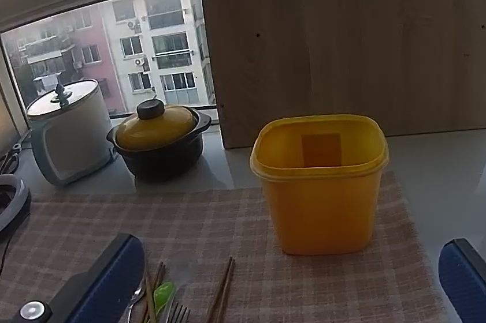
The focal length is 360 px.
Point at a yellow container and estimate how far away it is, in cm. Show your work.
Pixel: (307, 152)
Endpoints: (317, 115), (323, 253)
Apparent size = √((323 − 317)² + (253 − 115)²) = 138 px
Actual size ≈ 17.1 cm
Distance from the camera = focal length × actual size ÷ apparent size = 360 × 17.1 ÷ 138 = 44.6 cm
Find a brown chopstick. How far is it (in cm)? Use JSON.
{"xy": [220, 288], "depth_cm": 38.7}
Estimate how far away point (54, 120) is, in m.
0.539
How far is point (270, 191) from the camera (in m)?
0.372
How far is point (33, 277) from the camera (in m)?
0.392
